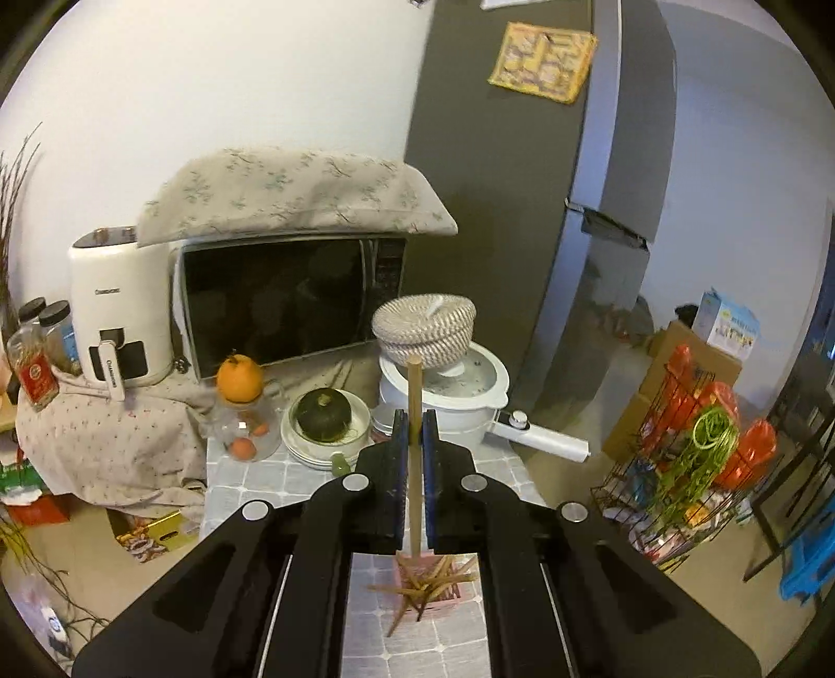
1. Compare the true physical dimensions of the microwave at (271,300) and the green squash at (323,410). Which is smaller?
The green squash
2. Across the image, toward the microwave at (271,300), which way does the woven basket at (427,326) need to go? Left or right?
Left
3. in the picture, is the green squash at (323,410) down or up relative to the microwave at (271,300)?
Down
